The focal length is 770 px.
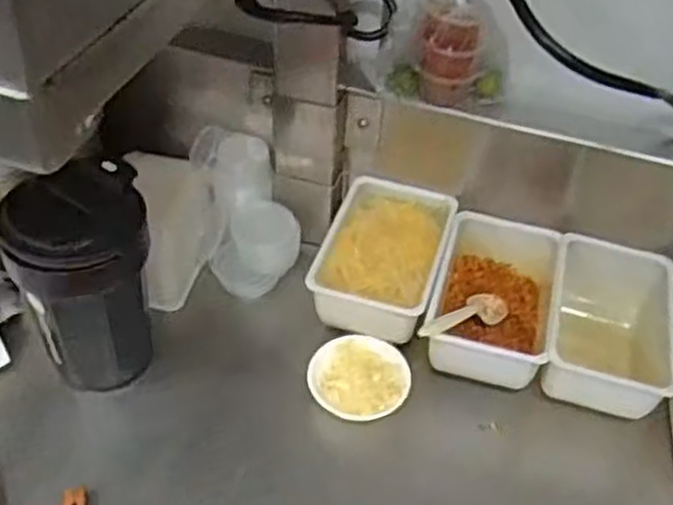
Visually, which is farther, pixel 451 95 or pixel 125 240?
pixel 451 95

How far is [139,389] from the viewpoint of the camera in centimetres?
57.7

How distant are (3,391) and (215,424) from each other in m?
0.16

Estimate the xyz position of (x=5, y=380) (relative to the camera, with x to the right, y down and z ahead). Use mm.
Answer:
(-240, 93, 573)

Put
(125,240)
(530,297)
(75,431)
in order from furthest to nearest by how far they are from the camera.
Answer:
(530,297) > (75,431) > (125,240)

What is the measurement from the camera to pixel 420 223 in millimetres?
621

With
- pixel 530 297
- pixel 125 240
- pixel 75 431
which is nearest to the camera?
pixel 125 240

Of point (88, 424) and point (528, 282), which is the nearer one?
point (88, 424)

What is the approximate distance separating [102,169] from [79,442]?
0.19 meters

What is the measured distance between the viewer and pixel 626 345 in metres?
0.61

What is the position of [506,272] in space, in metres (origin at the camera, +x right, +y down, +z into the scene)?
(0.141, 0.016, 0.634)

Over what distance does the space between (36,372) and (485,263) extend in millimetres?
357

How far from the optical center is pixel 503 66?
0.58 metres

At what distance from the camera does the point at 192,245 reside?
647 millimetres

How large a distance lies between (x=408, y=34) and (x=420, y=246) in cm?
16.2

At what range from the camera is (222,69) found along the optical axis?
70.1 cm

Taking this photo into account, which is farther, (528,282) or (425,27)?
(528,282)

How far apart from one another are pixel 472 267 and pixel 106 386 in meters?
0.30

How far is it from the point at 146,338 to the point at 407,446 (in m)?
0.20

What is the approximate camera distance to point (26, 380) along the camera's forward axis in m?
0.57

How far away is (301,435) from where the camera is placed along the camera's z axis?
54.0 cm

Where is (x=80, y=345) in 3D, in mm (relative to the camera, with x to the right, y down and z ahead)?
(-177, 64, 544)

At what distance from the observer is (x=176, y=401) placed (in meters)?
0.56
